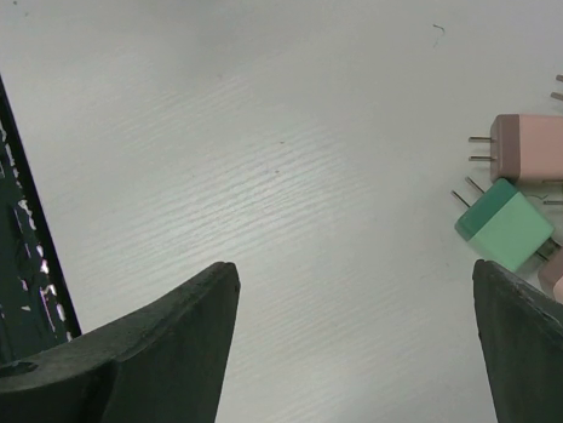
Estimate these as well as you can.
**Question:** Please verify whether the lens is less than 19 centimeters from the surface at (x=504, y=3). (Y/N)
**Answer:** N.

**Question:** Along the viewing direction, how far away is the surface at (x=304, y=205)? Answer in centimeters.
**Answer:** Depth: 35.1 centimeters.

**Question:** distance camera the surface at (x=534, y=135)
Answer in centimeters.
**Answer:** About 30.0 centimeters from the camera.

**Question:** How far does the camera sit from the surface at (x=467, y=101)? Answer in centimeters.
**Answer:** Looks like 34.1 centimeters.

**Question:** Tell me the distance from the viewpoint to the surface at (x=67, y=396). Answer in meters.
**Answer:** The surface at (x=67, y=396) sits about 0.068 meters away.

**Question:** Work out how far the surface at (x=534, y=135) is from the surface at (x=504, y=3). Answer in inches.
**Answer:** They're about 4.4 inches apart.

